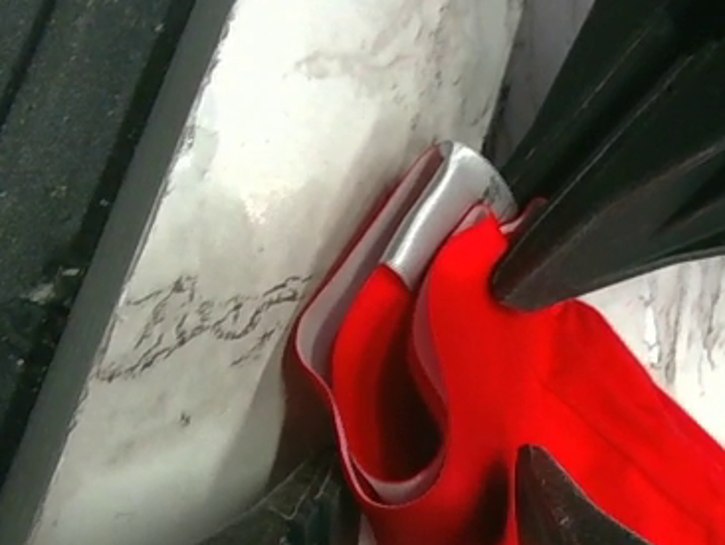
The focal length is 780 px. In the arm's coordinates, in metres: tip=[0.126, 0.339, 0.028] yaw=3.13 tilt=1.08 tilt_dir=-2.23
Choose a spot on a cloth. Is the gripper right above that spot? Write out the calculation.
Cloth: pixel (440, 381)
Going straight down, the gripper lands at: (435, 464)
Offset right in the picture ~ -0.001 m
Offset up in the picture ~ 0.016 m
Picture right, in the arm's axes = (cos(yaw), sin(yaw)) = (cos(3.13), sin(3.13)) = (-1.000, 0.012)
Picture up, in the arm's axes = (-sin(yaw), cos(yaw)) = (-0.012, -1.000)
Move = offset right * picture right + offset up * picture up = -0.001 * (-1.000, 0.012) + 0.016 * (-0.012, -1.000) = (0.001, -0.016) m
Goal = tip + move = (0.126, 0.339) + (0.001, -0.016) = (0.127, 0.323) m
Length of the move = sqrt(0.001**2 + (-0.016)**2) = 0.016 m
Lined up (within 0.02 m)? 0.016 < 0.02, so yes
